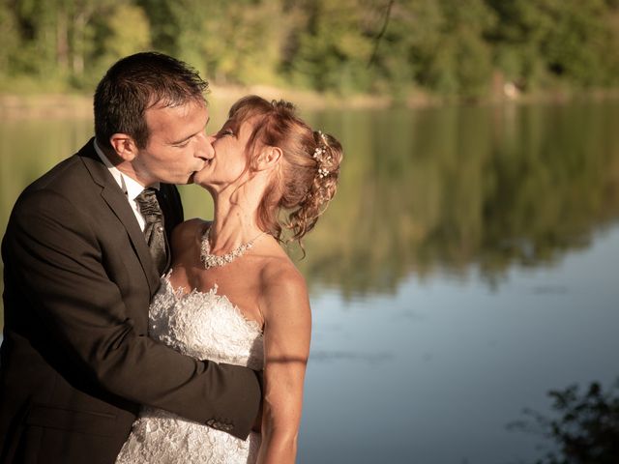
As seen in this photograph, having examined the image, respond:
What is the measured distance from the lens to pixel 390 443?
7.81 m

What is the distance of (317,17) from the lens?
52719 mm

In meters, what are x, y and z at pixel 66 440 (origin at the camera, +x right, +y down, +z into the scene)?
(-0.54, 0.46, 2.40)

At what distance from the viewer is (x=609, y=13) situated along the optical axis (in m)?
72.3

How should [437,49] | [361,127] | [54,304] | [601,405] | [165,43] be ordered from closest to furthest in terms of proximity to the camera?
1. [54,304]
2. [601,405]
3. [361,127]
4. [165,43]
5. [437,49]

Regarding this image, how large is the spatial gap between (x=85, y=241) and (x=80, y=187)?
0.44 ft

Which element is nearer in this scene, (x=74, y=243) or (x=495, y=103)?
(x=74, y=243)

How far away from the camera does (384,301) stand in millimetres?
12289

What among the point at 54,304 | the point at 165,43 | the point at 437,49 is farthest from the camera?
the point at 437,49

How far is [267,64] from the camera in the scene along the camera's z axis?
48688 millimetres

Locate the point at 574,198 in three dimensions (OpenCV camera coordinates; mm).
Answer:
(5452, -688, 22297)

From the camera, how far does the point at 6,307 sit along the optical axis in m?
2.46

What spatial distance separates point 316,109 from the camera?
46.9m

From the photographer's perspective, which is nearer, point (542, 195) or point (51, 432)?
point (51, 432)

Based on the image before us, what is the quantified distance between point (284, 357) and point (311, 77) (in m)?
49.5

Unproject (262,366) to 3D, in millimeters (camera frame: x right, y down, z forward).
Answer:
(-114, 328, 2627)

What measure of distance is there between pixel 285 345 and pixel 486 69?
5809 cm

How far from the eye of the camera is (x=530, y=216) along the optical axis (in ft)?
65.9

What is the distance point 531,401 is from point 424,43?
49025 millimetres

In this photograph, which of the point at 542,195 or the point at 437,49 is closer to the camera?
the point at 542,195

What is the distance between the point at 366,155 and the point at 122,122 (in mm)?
27535

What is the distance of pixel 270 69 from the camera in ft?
160
